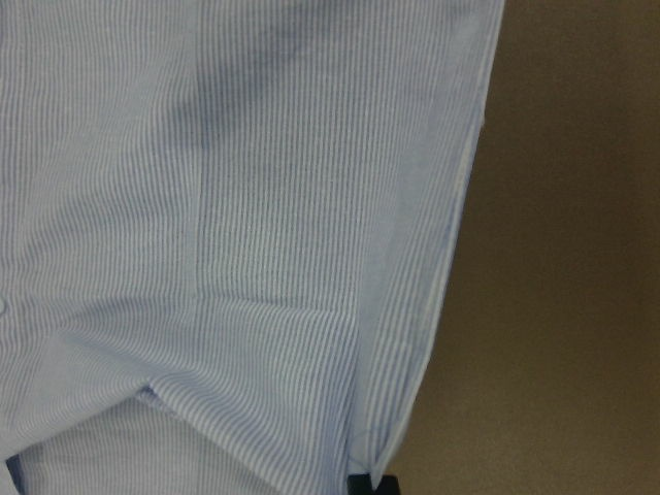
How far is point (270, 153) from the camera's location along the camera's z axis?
22.5cm

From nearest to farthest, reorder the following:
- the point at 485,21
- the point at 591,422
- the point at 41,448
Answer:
the point at 485,21
the point at 591,422
the point at 41,448

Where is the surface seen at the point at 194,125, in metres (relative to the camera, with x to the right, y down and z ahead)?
(-0.064, -0.057, 0.224)

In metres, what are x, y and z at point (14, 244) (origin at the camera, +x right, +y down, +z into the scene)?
(-0.164, -0.001, 0.246)

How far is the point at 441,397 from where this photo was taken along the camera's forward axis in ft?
0.76

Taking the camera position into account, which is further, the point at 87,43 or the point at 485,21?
the point at 87,43

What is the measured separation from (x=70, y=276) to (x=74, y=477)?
10.6cm

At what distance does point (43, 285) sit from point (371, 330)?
17.8 centimetres

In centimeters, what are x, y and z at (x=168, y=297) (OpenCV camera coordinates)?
(-8.0, 2.5, 23.3)

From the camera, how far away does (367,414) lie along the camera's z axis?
0.15m

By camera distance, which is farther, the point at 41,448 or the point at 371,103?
the point at 41,448

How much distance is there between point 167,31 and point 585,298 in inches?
9.05

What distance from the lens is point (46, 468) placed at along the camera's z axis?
0.25 meters

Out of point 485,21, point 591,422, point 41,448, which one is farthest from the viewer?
point 41,448

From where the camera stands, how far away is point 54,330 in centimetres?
24.2

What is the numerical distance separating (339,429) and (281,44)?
0.17 m

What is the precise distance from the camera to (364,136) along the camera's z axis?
21.9 centimetres

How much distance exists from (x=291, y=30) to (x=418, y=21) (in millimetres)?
57

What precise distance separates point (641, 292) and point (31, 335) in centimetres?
29.5

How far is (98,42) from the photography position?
23.5cm

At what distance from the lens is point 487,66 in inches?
7.71

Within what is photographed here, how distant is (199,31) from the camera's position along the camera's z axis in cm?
21.8

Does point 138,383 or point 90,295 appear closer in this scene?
point 138,383
